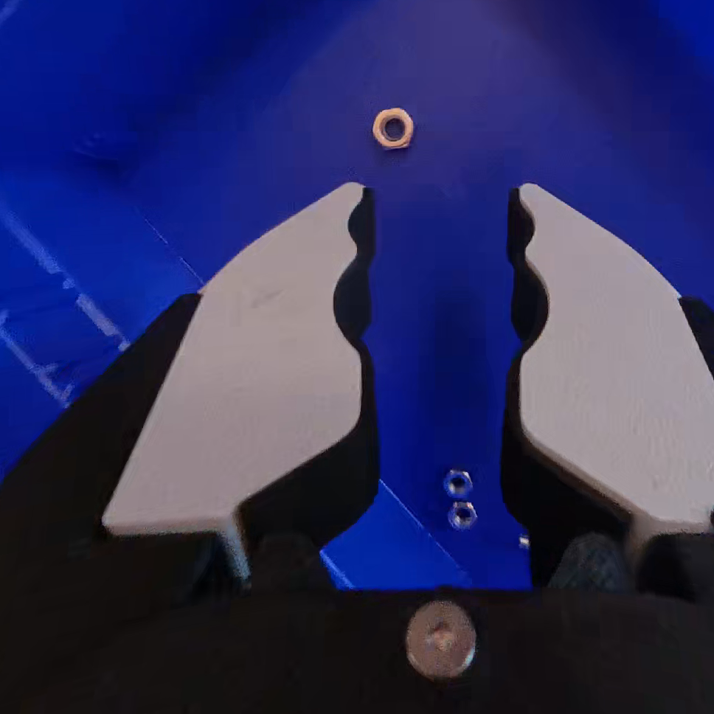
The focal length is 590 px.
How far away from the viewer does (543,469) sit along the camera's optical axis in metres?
0.071

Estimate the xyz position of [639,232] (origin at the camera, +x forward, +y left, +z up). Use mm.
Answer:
(187, -97, 43)

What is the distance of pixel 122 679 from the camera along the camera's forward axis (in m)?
0.057

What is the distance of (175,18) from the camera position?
6.72 inches

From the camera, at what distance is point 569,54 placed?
0.174m

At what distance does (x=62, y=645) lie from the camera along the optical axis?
0.064 meters

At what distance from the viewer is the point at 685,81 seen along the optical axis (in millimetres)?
169

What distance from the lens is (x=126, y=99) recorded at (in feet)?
0.632

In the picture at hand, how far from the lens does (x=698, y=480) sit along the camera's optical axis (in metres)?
0.066

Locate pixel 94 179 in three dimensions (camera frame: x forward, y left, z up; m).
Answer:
(0.214, 0.090, 0.065)

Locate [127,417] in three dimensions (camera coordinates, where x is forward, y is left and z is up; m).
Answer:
(0.081, 0.027, -0.006)

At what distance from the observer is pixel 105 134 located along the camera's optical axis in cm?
20.2
